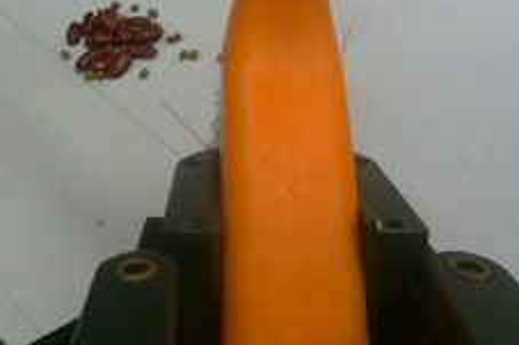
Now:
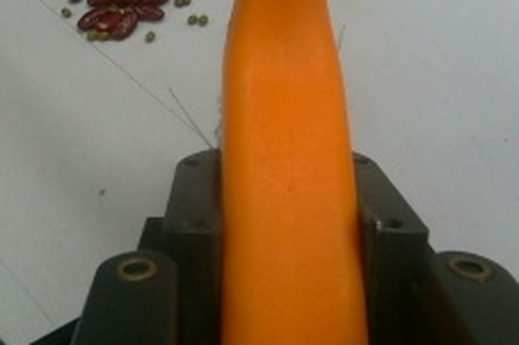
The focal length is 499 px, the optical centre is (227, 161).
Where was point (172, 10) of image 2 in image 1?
[164, 46]
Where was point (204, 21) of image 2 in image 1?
[195, 55]
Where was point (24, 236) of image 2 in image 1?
[27, 269]
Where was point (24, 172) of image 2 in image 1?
[27, 208]
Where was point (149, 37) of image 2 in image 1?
[143, 74]
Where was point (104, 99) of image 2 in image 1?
[101, 135]
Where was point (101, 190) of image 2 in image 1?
[99, 222]
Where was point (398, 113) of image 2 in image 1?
[383, 134]
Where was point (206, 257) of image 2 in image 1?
on the gripper
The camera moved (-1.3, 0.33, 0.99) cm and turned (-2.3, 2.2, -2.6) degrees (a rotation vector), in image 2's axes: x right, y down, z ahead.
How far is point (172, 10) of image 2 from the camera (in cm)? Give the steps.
In image 1: (164, 46)
Lens distortion: small
Without the rotation = (164, 46) rotated by (2.3, -2.2, 2.6) degrees = (150, 21)
Shift in x = 150 - 172 = -22 px
Pixels from centre = 150 - 227 = -77 px
Depth = (focal length × move right - pixels from centre × move ahead) / shift = (499 × (-1.3) - (-77) × 0.99) / (-22) = (-648.7 - (-76.23)) / (-22) = -572.47 / (-22) = 26.0 cm
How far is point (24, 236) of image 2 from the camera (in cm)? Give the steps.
In image 1: (27, 269)
Lens distortion: small
Without the rotation = (27, 269) rotated by (2.3, -2.2, 2.6) degrees = (2, 240)
Shift in x = 2 - 24 = -22 px
Pixels from centre = 2 - 227 = -225 px
Depth = (focal length × move right - pixels from centre × move ahead) / shift = (499 × (-1.3) - (-225) × 0.99) / (-22) = (-648.7 - (-222.75)) / (-22) = -425.95 / (-22) = 19.4 cm
